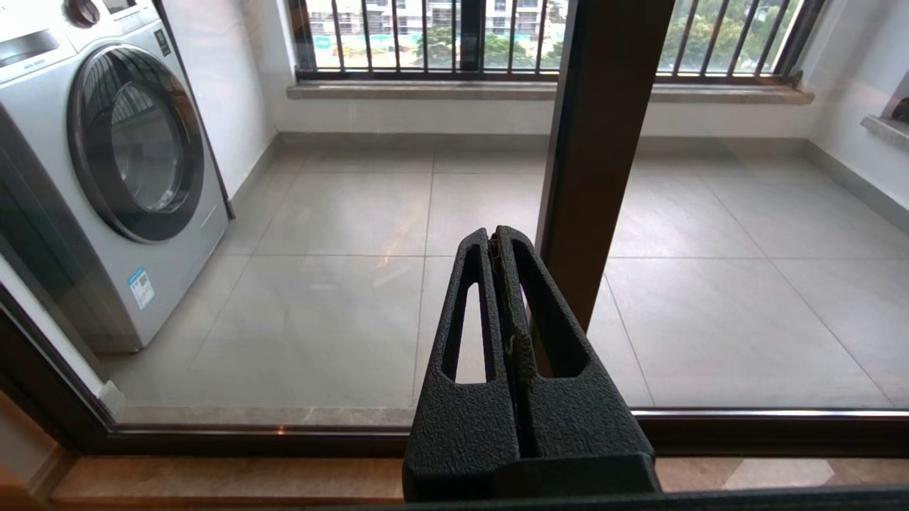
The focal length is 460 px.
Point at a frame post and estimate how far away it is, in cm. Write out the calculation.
Pixel: (603, 143)
Edges: (549, 145), (631, 165)
Span in pixels = √((631 - 549)² + (165 - 145)²) = 84 px
True span ≈ 10.3 cm
Distance from the camera = focal length × true span / span in pixels = 460 × 10.3 / 84 = 56.4 cm
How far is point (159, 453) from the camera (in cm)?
102.2
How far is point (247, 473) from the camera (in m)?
0.99
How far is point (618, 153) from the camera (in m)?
0.55
